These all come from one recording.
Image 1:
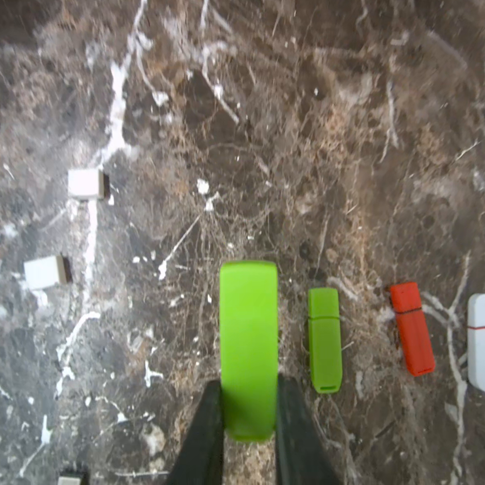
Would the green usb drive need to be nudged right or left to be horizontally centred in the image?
left
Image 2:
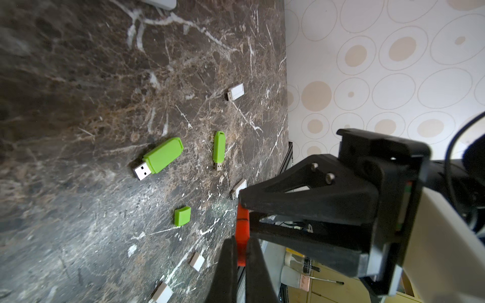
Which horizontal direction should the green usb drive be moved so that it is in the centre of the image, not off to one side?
right
